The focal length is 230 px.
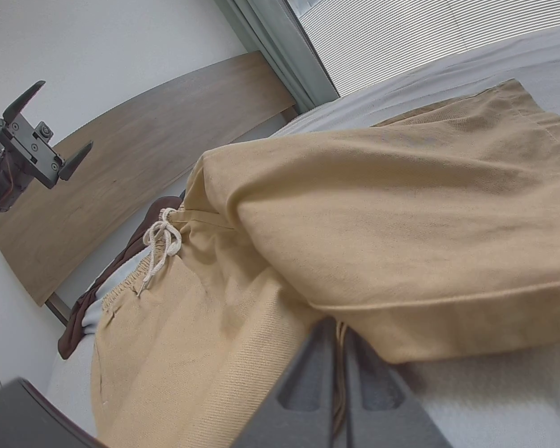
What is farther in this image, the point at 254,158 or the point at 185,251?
the point at 185,251

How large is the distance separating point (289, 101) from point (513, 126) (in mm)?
1296

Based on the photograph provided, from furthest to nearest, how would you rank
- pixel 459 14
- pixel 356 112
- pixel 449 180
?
pixel 459 14
pixel 356 112
pixel 449 180

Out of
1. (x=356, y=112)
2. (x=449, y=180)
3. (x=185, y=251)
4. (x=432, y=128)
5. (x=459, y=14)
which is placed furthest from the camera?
(x=459, y=14)

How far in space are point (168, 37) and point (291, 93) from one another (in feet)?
2.404

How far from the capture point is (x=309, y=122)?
26.70 inches

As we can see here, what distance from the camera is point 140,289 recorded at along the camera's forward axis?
26.7 centimetres

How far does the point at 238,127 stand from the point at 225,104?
13.1cm

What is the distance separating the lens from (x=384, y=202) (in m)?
0.084

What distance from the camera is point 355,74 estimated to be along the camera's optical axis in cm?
100.3

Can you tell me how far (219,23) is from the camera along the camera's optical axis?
1076 millimetres

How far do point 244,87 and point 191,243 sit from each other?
1.103 m

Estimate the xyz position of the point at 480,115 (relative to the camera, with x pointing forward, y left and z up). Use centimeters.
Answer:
(11.5, -14.3, 7.8)

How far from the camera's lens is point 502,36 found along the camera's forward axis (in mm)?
447

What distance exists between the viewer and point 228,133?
1.041 metres

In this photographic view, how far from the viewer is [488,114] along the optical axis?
11.2 centimetres

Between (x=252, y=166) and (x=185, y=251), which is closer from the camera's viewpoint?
(x=252, y=166)

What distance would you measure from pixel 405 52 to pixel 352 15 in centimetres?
32.2

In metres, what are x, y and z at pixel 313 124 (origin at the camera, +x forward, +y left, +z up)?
(0.605, -0.085, 0.277)

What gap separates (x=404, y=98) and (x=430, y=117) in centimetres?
20.6

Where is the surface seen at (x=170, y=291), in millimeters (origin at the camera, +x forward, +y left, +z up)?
(221, 108, -65)

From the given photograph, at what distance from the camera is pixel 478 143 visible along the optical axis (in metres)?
0.094

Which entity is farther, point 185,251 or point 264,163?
point 185,251
